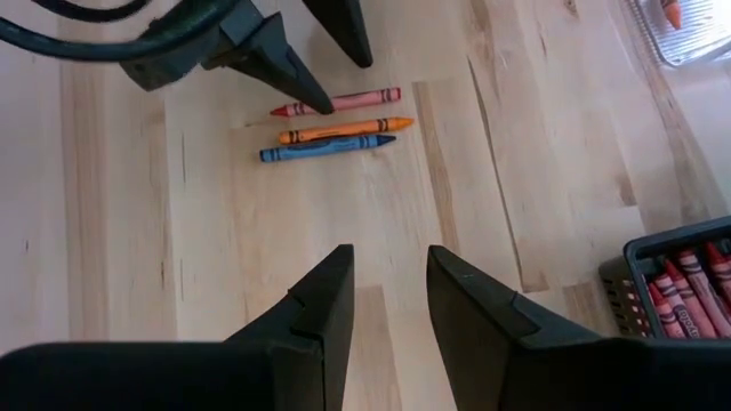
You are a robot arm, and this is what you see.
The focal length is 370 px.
The horizontal direction the black basket near [631, 270] must move in the image to reach the blue crayon near [323, 147] is left.
Measured along the camera's axes, the move that sends the red crayon near [699, 315] to where the blue crayon near [323, 147] is comes to 22.4 cm to the left, 10.4 cm up and 3.4 cm forward.
from the camera's view, the black basket near [631, 270] is, relative to the orange crayon near [379, 126], on the right.
Toward the blue crayon near [323, 147], the black basket near [631, 270] must move in the image in this vertical direction: up.
